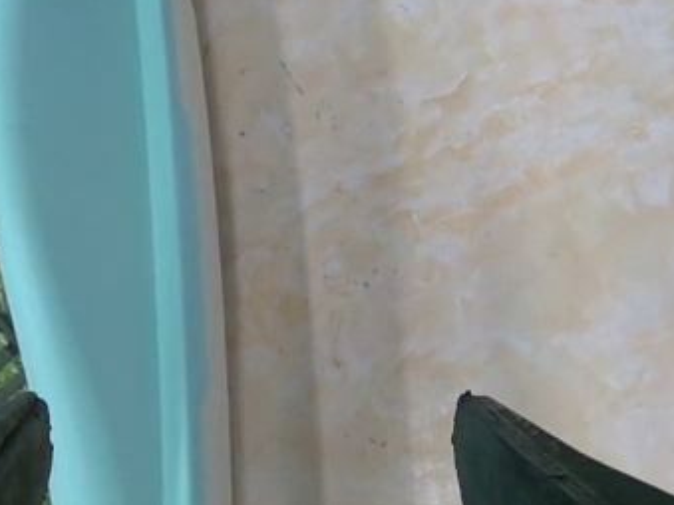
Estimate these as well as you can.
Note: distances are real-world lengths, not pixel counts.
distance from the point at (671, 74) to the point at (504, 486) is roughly 0.285 meters
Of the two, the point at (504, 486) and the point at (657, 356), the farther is the point at (657, 356).
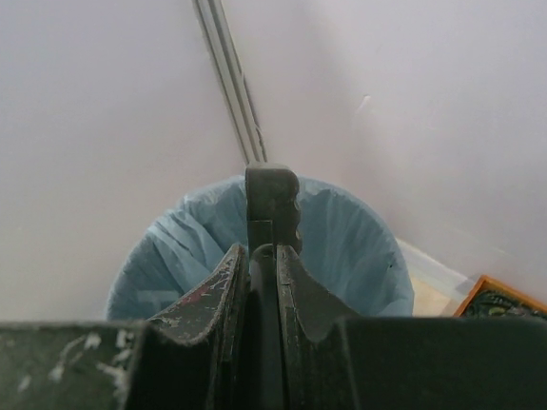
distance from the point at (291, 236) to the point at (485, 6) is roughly 0.270 meters
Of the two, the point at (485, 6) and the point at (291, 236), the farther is the point at (485, 6).
